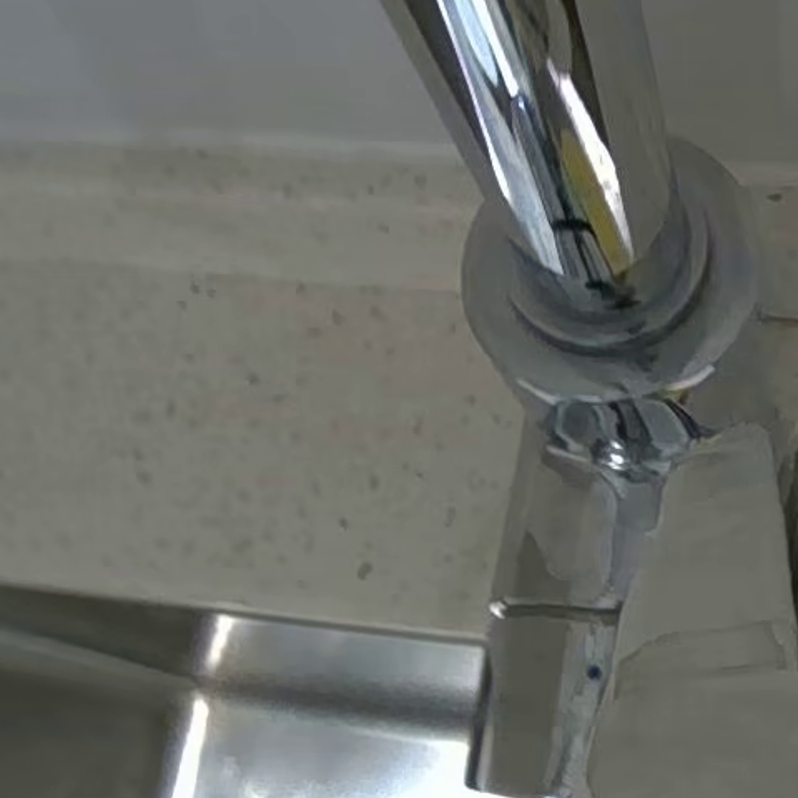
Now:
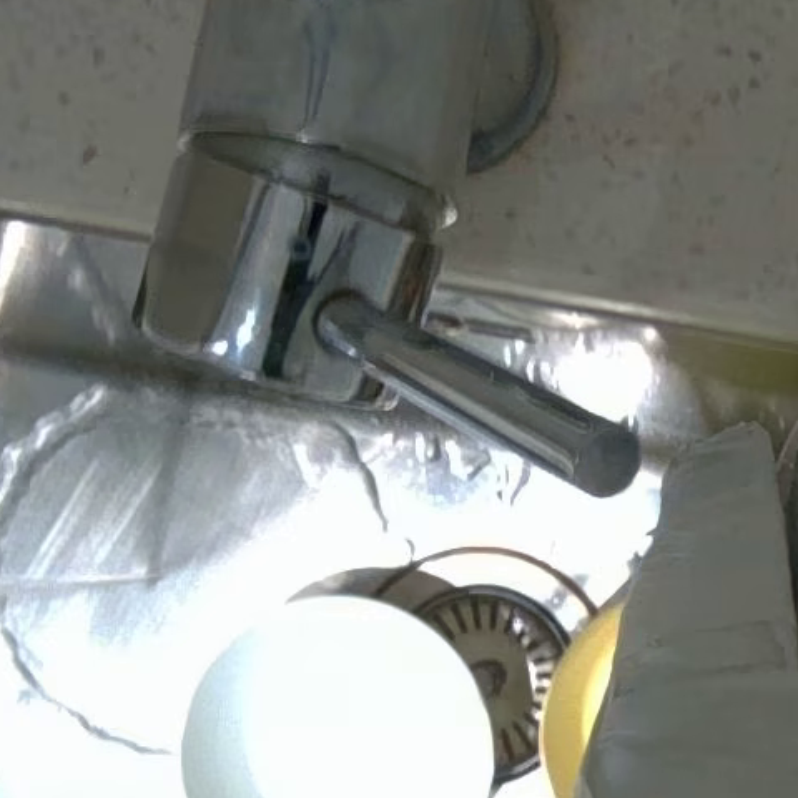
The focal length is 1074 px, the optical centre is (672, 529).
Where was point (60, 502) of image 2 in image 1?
out of view
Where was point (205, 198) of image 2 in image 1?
[525, 666]
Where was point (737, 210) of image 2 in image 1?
out of view
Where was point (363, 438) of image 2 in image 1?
hidden
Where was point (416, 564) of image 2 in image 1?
out of view
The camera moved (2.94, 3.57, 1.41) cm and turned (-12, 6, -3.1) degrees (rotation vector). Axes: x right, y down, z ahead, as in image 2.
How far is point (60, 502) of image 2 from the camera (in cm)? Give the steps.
Match in image 1: out of view, so can't triangulate
Depth ≈ 45.4 cm
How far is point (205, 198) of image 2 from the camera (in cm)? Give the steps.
Match in image 1: (525, 666)
Lens distortion: small
Corrected for the turn = (525, 666) rotated by (12, -6, 3.1) degrees = (408, 429)
Disparity in y = 429 - 198 = 231 px
Pixels from centre = 429 - 529 = -100 px
Depth = (focal length * move down - pixels from centre * move ahead) / disparity = (1074 * 3.57 - (-100) * 1.41) / 231 = (3834.18 - (-141)) / 231 = 3975.18 / 231 = 17.2 cm
